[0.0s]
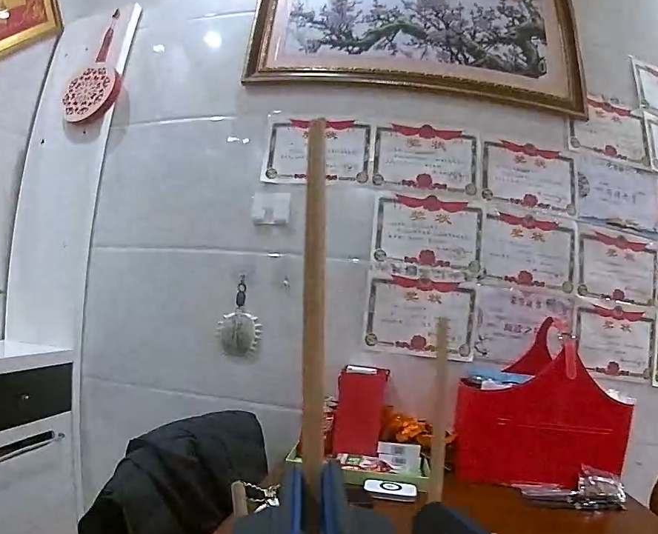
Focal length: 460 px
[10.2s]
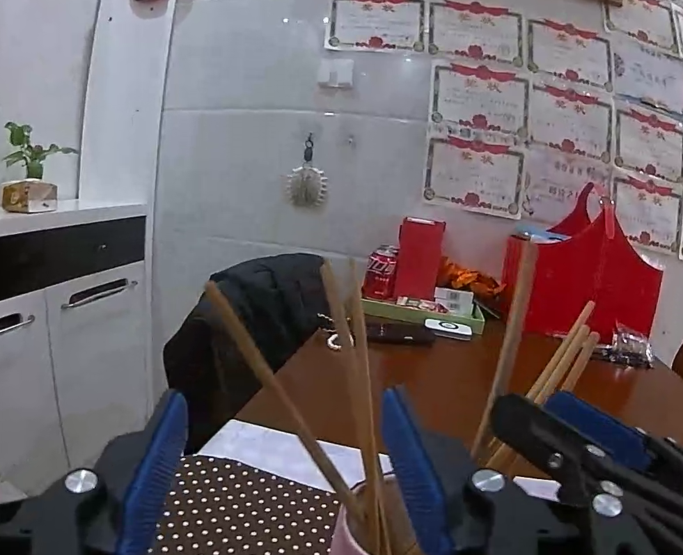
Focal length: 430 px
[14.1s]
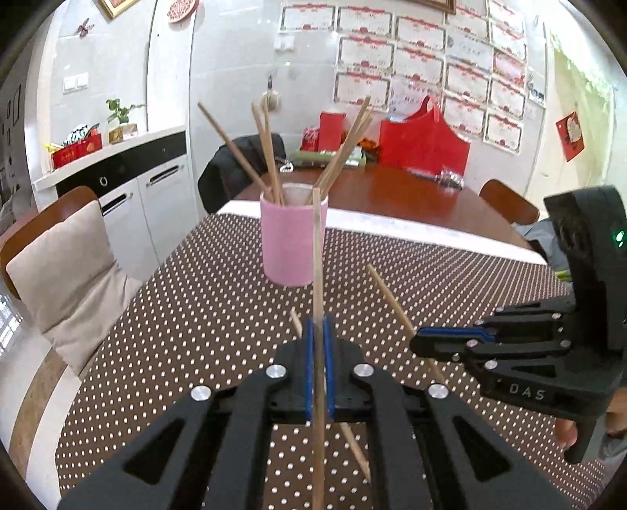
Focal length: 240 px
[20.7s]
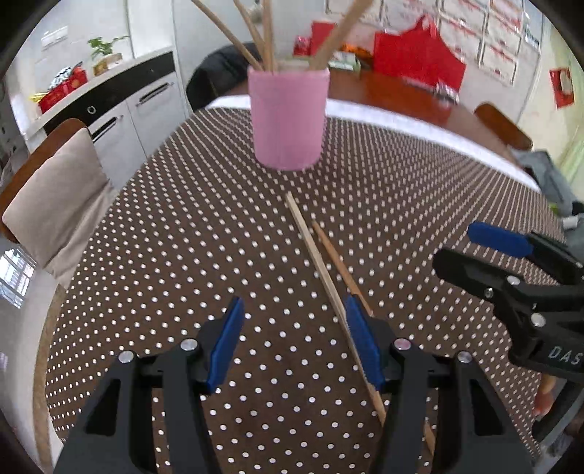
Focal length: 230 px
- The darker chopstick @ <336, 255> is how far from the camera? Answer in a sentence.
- The estimated depth of the darker chopstick @ <336, 255> from the camera is 17.4 cm.
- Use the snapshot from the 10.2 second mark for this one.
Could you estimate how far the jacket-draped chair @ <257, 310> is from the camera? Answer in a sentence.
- Seen from the camera, the jacket-draped chair @ <257, 310> lies at a depth of 73.3 cm.
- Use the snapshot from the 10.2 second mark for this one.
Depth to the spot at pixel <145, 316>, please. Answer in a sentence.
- The camera is separated from the spot at pixel <145, 316> by 136.5 cm.
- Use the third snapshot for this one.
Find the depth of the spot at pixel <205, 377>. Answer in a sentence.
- Seen from the camera, the spot at pixel <205, 377> lies at a depth of 19.5 cm.
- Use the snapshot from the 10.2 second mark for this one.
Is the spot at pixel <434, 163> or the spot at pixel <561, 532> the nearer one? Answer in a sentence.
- Measured from the camera, the closer of the spot at pixel <434, 163> and the spot at pixel <561, 532> is the spot at pixel <561, 532>.
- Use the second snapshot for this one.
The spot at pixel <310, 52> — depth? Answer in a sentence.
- The distance from the camera to the spot at pixel <310, 52> is 112.6 cm.
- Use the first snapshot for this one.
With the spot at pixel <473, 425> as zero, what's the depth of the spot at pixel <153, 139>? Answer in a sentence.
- The spot at pixel <153, 139> is farther from the camera than the spot at pixel <473, 425> by 38.5 cm.
